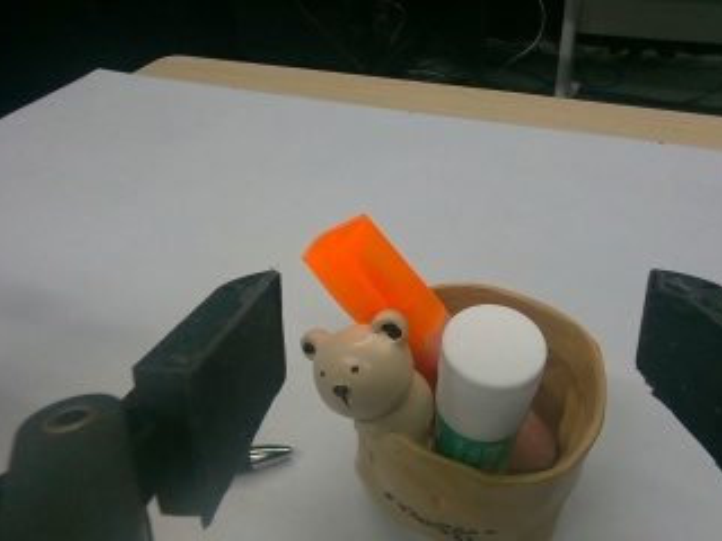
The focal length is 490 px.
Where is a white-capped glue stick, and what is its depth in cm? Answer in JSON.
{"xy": [486, 377], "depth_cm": 11.2}
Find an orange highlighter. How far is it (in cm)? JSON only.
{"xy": [373, 276], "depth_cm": 13.5}
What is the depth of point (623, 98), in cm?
148.5
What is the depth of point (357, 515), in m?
0.19
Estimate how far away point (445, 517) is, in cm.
15.0
